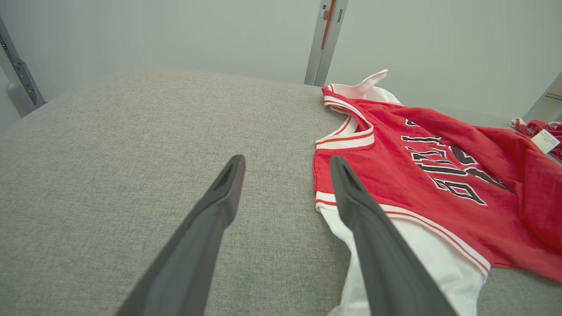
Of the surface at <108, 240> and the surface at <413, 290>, the surface at <108, 240> is lower.
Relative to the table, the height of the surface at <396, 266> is 117 mm.
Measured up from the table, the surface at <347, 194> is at 110 mm.
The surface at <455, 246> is 19 mm above the table.
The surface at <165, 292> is 107 mm above the table.
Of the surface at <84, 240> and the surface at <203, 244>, the surface at <203, 244> is higher.
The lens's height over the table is 172 mm.
